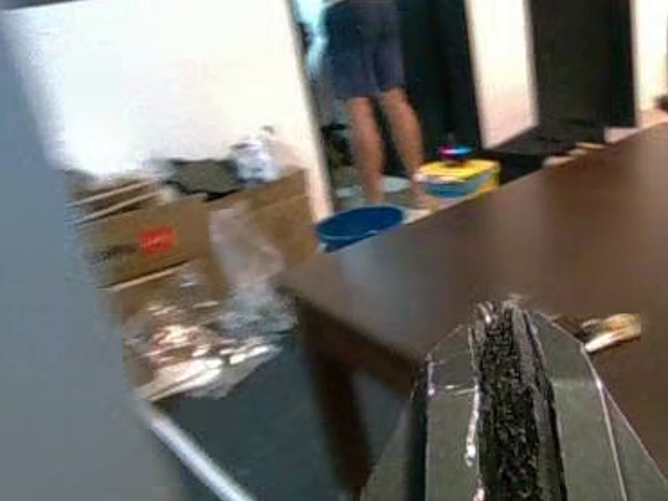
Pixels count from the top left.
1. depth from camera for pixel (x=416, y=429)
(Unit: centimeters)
8.0cm
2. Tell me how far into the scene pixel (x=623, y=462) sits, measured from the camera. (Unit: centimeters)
7.4cm
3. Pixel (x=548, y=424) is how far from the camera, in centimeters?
7.7cm
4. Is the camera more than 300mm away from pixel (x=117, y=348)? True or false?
true
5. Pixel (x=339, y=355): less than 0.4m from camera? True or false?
false
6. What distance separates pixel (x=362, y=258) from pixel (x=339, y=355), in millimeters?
148mm
